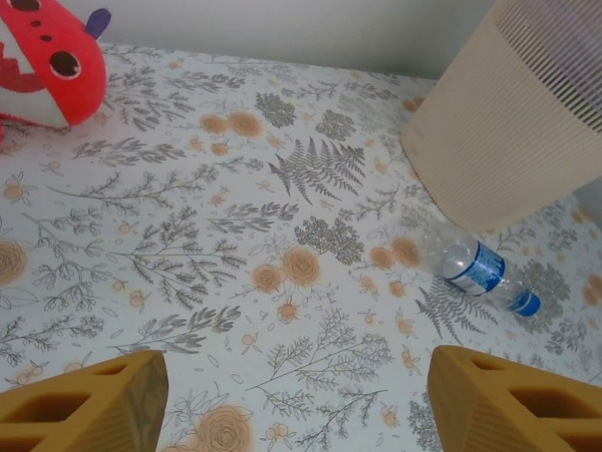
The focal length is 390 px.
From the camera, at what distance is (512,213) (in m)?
0.509

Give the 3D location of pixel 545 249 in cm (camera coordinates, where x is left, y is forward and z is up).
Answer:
(-37.5, 60.8, -3.7)

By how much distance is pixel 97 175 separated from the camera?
14.39 inches

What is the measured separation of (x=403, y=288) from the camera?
44.9cm

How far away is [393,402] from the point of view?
0.372 m

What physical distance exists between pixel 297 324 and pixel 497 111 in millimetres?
325

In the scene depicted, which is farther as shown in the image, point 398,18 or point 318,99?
point 398,18

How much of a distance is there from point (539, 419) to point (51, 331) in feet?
1.050

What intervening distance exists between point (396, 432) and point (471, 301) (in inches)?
7.85

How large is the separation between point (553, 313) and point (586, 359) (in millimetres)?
65

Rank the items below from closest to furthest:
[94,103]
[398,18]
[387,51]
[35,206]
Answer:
[35,206] → [94,103] → [398,18] → [387,51]

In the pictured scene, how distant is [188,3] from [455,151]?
1.288 feet

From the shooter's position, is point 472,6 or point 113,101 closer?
point 113,101

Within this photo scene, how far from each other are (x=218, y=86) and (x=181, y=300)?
0.291 metres

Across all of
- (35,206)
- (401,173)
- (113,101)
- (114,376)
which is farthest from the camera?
(401,173)

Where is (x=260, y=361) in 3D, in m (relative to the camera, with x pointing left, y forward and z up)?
(0.035, 0.340, -0.117)

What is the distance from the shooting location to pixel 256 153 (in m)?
0.464

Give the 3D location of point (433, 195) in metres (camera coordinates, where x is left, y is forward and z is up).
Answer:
(-0.183, 0.548, 0.043)

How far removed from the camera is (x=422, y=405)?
1.254 ft

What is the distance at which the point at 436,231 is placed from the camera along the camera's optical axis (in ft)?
1.631

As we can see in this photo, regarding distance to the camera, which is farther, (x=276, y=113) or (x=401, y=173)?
(x=401, y=173)

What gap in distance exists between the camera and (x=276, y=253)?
40.3 centimetres

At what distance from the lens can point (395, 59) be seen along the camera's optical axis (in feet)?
2.369
